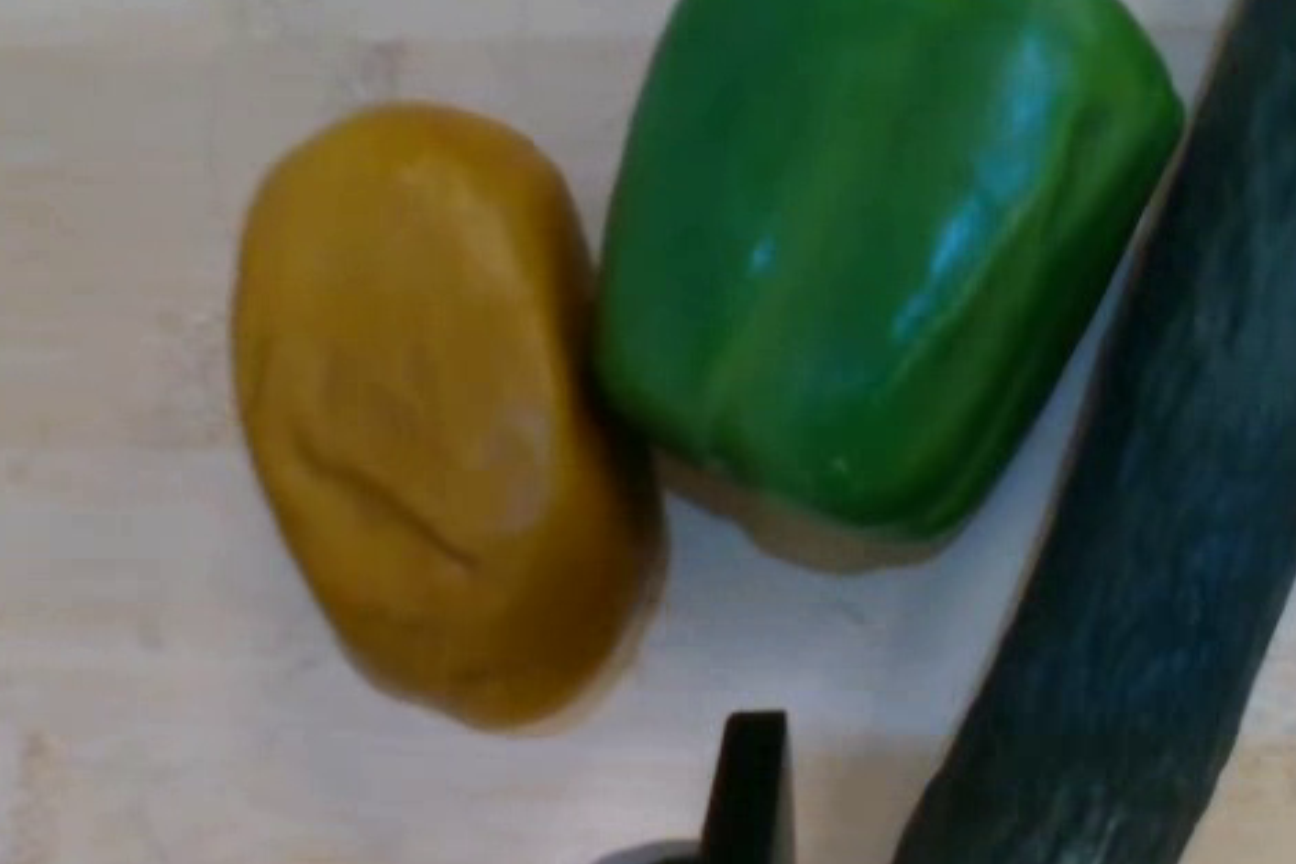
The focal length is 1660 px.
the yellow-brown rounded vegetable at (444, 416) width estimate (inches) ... 1.7
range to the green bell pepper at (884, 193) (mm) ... 201
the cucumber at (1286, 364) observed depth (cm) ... 22.1
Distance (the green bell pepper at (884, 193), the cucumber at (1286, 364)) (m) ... 0.061
